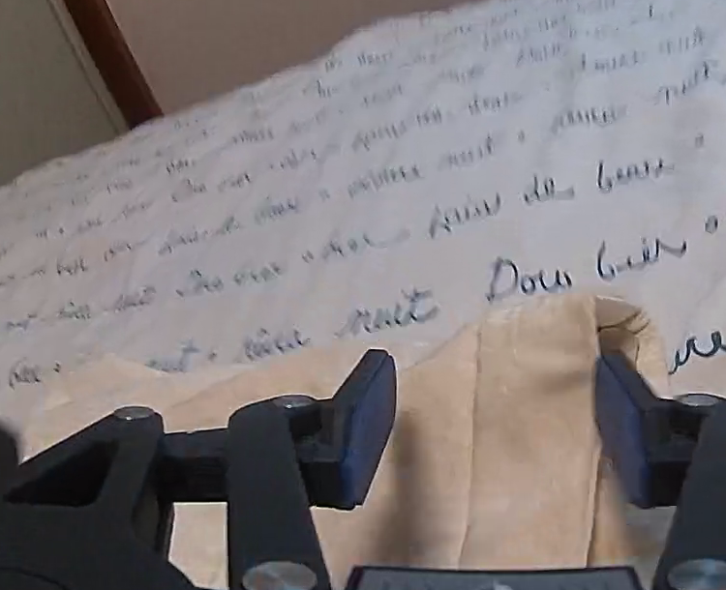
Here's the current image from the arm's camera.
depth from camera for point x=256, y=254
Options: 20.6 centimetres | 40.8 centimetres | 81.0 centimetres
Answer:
40.8 centimetres
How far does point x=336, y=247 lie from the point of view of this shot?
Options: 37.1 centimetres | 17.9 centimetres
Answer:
37.1 centimetres
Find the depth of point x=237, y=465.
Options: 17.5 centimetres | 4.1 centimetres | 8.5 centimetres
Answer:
8.5 centimetres
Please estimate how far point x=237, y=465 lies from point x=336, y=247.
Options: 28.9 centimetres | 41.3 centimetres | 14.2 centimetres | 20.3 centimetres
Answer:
28.9 centimetres
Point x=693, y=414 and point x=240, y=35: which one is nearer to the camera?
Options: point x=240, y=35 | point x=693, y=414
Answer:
point x=693, y=414
